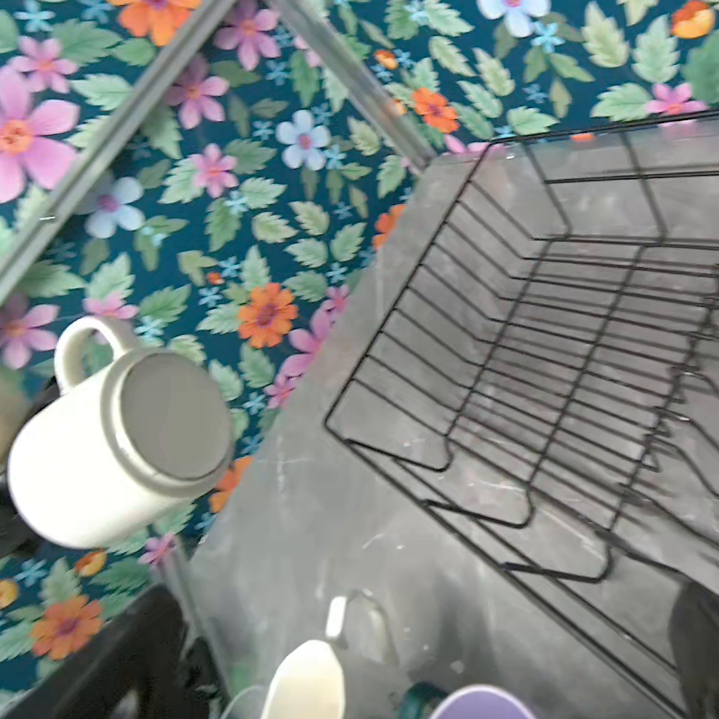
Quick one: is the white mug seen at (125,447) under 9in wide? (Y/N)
Y
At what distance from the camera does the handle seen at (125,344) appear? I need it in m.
0.276m
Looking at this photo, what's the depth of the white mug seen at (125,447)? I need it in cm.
24.3cm
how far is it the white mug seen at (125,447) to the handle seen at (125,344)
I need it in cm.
5.9cm
